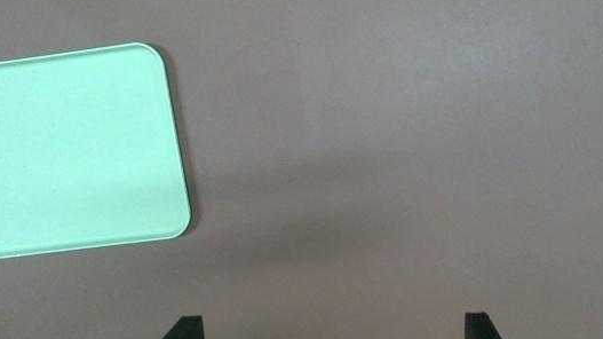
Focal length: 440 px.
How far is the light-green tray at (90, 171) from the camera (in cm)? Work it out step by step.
Physical span ≈ 26.7 cm
Opposite edges: (71, 53), (94, 246)
Span in pixels = √((94 − 71)² + (246 − 53)²) = 194 px
Depth = focal length × physical span ÷ span in pixels = 440 × 26.7 ÷ 194 = 60.6 cm
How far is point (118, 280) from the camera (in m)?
0.628
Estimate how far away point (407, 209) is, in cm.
59.4
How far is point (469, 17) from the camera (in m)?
0.557
